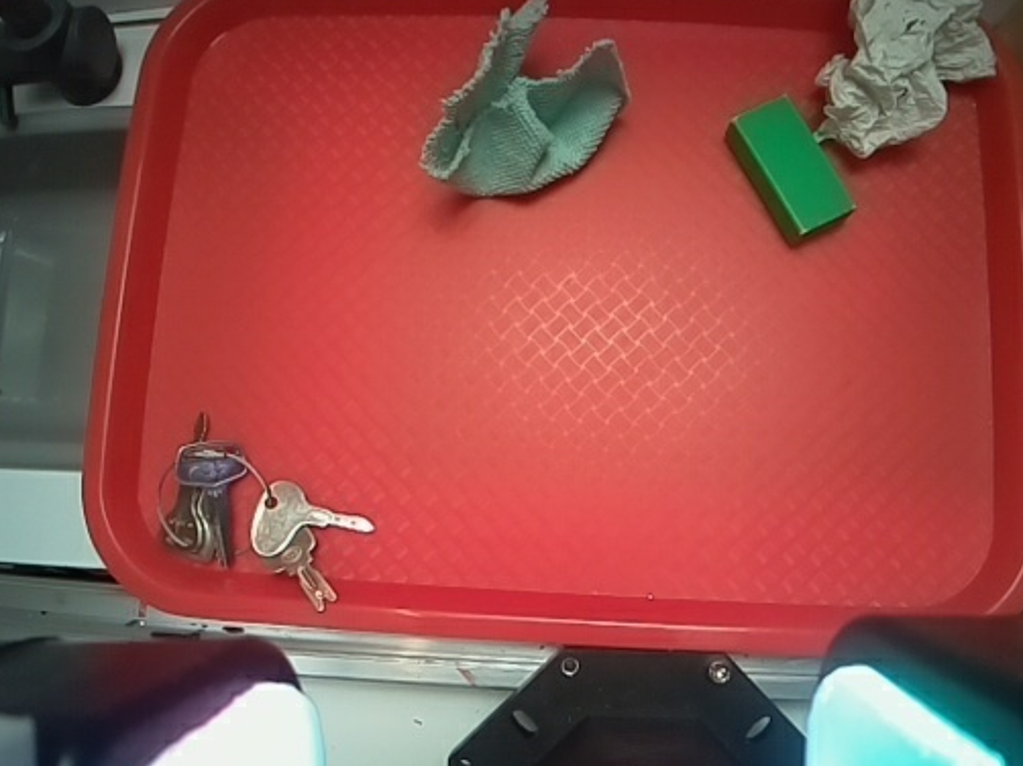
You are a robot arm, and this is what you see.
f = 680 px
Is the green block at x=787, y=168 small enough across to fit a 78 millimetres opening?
Yes

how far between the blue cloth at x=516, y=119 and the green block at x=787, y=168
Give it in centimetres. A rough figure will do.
They're about 12 centimetres apart.

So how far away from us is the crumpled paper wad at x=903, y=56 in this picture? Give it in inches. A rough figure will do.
It's 11 inches away.

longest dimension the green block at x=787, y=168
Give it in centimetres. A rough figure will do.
I'd guess 6 centimetres.

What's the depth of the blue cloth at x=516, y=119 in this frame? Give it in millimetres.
Approximately 291 millimetres.

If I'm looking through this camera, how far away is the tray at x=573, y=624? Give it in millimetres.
About 279 millimetres.

